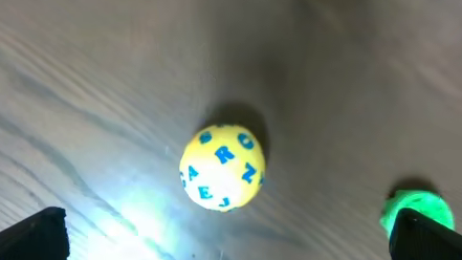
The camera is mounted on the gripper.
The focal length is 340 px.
[INFO] jaw tip to the lettered ball at pixel (223, 164) distance: 14.3 centimeters
[INFO] the green round toy at pixel (425, 201) lateral position vs fingertips: right 17.0 centimeters
[INFO] the green round toy at pixel (425, 201) forward distance from tips along the gripper's axis: 15.0 centimeters
